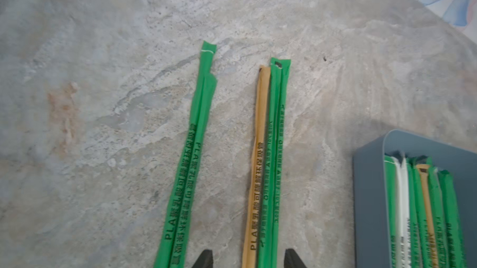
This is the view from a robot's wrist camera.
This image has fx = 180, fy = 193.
For alignment with the lone green straw at column 189, row 169, how should the TCP move across and up or down in its own frame? Report lengths in mm. Leave out the unit. Count right and down as positive. -> [-51, -11]
Would moving the gripper 35 mm in its pointing direction leave it still before the lone green straw at column 189, row 169? True or false? -> true
How do I reposition the tool tip sideways and up or down so it's aimed at the tan straw at column 259, row 158? Report lengths in mm. Leave out the unit. Count right and down as positive. -> [8, -9]
Estimate how far from the lens the tan straw at column 259, row 158 is. Report lengths in mm. Leave out the unit. -> 167
